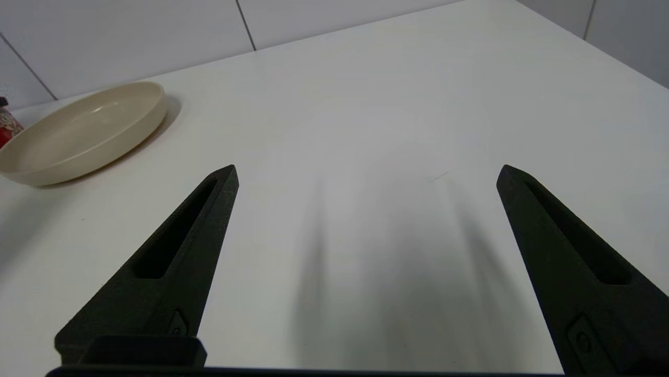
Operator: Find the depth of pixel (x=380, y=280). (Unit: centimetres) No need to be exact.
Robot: 21 centimetres
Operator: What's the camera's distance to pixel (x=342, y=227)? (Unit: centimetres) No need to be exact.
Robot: 25 centimetres
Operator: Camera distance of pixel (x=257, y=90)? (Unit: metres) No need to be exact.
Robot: 0.45 metres
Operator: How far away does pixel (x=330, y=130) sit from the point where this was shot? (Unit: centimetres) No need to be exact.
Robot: 35 centimetres
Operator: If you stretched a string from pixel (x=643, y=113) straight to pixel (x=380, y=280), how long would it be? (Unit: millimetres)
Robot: 264 millimetres
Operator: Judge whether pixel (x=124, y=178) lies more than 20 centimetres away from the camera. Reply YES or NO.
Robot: YES
